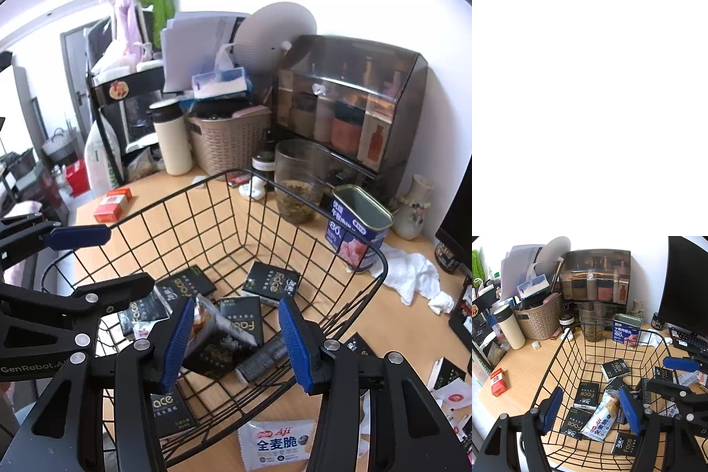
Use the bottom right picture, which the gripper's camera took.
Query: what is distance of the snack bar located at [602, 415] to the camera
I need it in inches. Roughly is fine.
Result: 7 in.
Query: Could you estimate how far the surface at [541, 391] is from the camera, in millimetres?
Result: 260 mm.
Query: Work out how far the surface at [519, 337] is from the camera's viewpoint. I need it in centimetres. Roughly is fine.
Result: 36 cm.
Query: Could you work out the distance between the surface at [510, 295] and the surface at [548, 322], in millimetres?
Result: 173 mm.
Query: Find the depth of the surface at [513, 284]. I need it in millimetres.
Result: 236 mm.
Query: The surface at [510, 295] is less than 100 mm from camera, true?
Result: No.
